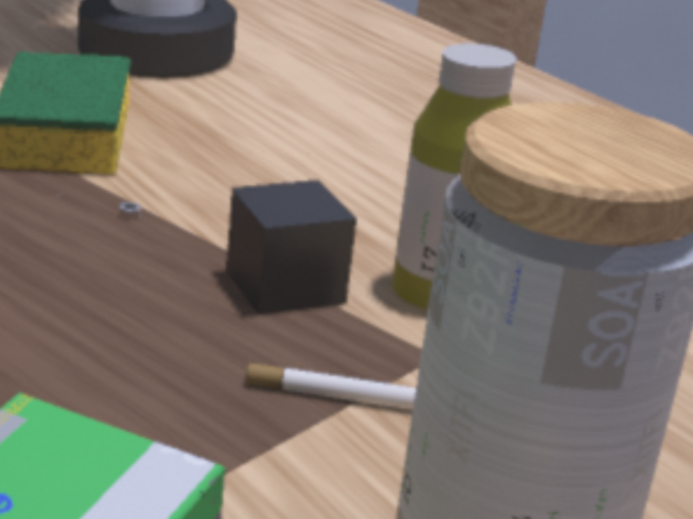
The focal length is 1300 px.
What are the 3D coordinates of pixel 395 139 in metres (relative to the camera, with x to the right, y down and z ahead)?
(0.027, -0.069, 0.765)

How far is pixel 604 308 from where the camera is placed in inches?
13.41

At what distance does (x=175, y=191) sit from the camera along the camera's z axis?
672 mm

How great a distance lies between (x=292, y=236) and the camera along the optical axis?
21.84 inches

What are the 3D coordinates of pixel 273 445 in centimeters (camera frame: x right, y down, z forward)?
(-2.7, 6.8, 48.2)

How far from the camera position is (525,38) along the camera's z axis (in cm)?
241.1

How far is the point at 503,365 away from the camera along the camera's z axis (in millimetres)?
354

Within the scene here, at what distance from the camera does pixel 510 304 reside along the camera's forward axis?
13.62 inches

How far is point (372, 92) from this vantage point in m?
0.832

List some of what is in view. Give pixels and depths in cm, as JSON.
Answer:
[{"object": "sponge", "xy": [62, 113], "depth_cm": 66.8}]

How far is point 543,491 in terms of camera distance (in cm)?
36.6
